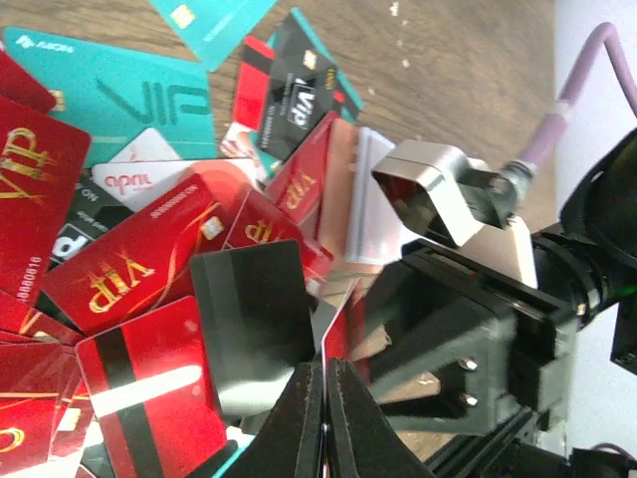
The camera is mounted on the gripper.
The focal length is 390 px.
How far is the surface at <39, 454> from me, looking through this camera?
143 millimeters.

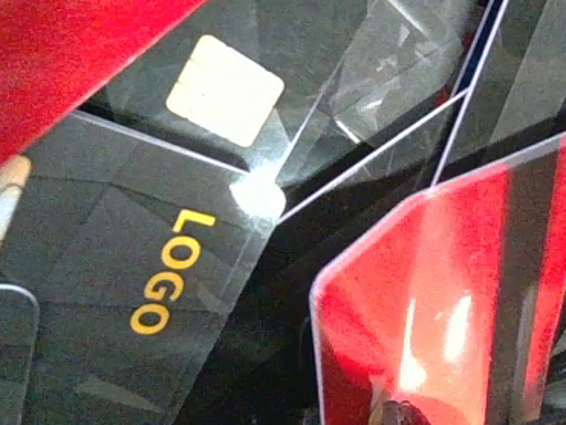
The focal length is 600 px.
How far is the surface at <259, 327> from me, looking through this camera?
78 millimeters.

